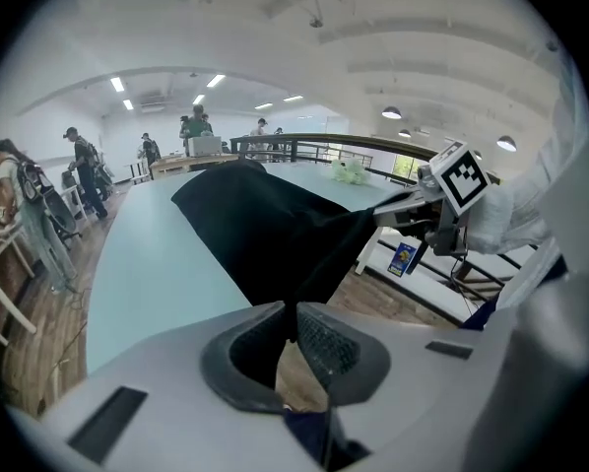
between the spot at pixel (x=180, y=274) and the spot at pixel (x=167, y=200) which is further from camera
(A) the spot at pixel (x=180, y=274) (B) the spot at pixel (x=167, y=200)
(B) the spot at pixel (x=167, y=200)
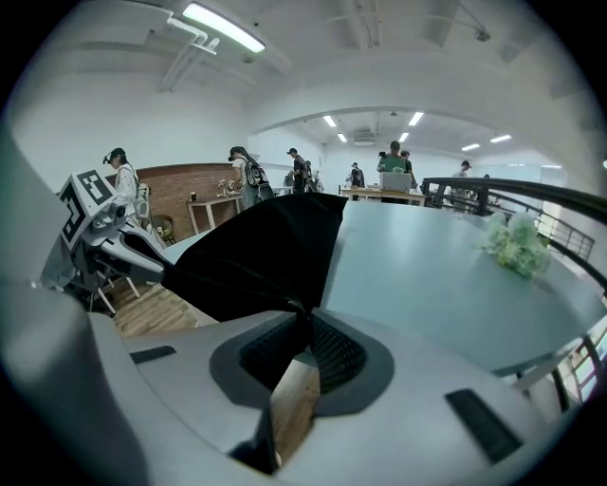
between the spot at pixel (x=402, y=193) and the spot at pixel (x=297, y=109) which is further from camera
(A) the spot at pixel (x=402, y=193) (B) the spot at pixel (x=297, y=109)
(B) the spot at pixel (x=297, y=109)
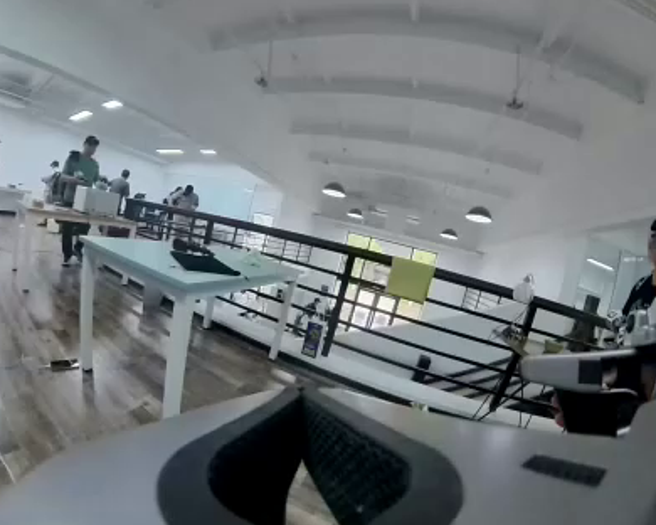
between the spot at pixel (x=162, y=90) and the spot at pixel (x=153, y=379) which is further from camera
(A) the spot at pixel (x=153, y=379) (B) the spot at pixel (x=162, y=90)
(B) the spot at pixel (x=162, y=90)
